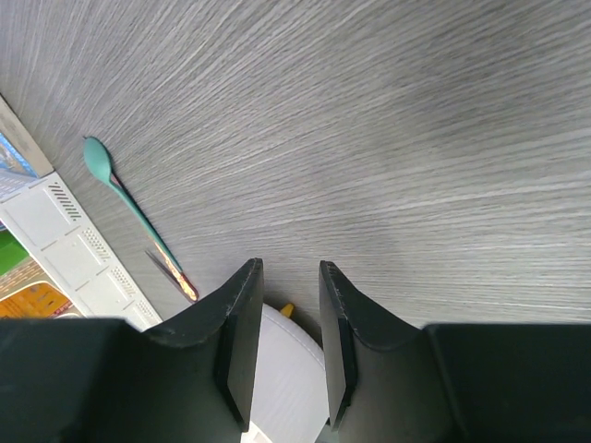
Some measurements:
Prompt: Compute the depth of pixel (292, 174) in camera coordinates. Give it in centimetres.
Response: 21.8 centimetres

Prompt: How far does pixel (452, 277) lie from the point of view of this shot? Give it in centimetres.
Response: 19.2 centimetres

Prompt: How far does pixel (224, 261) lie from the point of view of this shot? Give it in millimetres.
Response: 349 millimetres

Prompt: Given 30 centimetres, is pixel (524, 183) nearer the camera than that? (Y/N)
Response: Y

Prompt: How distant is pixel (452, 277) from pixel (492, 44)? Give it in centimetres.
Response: 11.6 centimetres

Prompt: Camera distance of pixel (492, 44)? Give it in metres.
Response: 0.121 metres

